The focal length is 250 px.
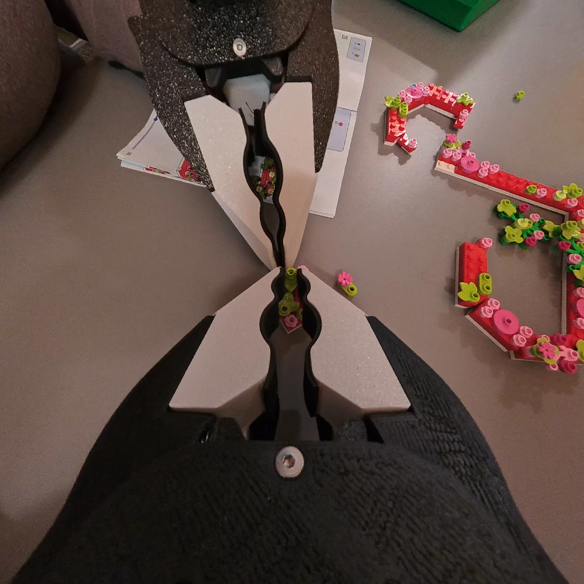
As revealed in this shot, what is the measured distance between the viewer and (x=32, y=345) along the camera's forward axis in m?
0.143

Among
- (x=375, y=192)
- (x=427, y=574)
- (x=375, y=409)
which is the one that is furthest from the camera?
(x=375, y=192)

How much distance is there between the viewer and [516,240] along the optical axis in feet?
0.609

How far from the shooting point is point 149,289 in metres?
0.159

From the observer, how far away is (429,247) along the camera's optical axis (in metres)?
0.186

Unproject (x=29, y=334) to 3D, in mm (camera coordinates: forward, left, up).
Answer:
(144, 155, -25)

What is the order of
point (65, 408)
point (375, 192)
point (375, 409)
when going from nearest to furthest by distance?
point (375, 409) → point (65, 408) → point (375, 192)

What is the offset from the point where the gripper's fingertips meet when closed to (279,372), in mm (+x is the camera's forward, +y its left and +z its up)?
(-5, 7, -62)

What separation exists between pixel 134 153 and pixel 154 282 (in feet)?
0.360

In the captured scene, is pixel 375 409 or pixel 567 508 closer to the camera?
pixel 375 409

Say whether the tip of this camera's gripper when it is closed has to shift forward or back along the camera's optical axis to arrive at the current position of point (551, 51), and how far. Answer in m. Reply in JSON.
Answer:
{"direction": "forward", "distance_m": 0.138}

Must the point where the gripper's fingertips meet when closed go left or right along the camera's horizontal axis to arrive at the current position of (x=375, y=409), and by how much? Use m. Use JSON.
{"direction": "right", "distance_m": 0.022}

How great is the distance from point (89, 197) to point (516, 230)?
321 mm

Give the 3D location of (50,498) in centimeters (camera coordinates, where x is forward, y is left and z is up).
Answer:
(11.9, 11.8, -10.1)

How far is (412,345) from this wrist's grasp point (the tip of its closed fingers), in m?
0.093

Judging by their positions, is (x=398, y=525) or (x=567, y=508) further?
(x=567, y=508)

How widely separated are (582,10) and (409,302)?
0.523 metres

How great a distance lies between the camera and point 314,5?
0.356 feet

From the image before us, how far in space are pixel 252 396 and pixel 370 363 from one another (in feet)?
0.122

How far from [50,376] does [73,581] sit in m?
0.144

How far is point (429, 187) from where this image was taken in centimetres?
20.6

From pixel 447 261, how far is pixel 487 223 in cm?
5.5

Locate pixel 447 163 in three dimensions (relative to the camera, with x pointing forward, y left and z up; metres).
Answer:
(0.213, -0.135, 0.111)

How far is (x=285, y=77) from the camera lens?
11.8 cm

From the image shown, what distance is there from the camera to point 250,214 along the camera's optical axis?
138mm

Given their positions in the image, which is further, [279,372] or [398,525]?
[279,372]

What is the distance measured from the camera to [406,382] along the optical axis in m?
0.070
